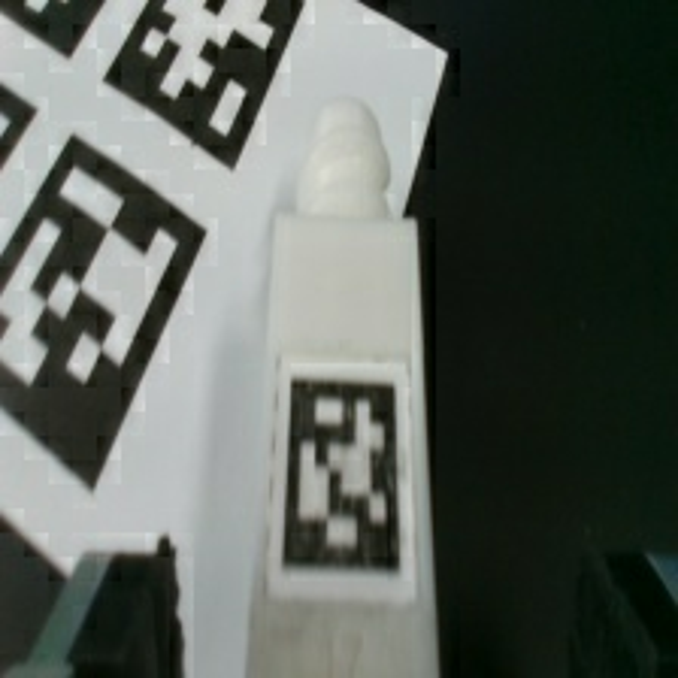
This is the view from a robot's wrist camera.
**Question:** i need the depth for the spot at column 213, row 83
I need it in m. Number only.
**Answer:** 0.153

**Question:** 0.27 m: is the spot at column 246, row 255 farther than that from the camera? Answer yes or no.
**Answer:** no

**Question:** what is distance between the spot at column 246, row 255 and the spot at column 537, row 549
I need it in m. Number only.
**Answer:** 0.085

**Question:** What's the depth to the spot at column 519, row 71? I need it in m. Number only.
**Answer:** 0.159

**Question:** How far does the spot at column 537, row 549 lie from the point of view of this shot? I need it in m. Number only.
**Answer:** 0.111

**Question:** Compute the norm of the vector from the spot at column 352, row 104 to the spot at column 213, row 83. I need it in m. Number only.
**Answer:** 0.051

**Question:** In this picture, how far from the camera is the spot at column 352, row 104? I need it in m. Number only.
**Answer:** 0.129

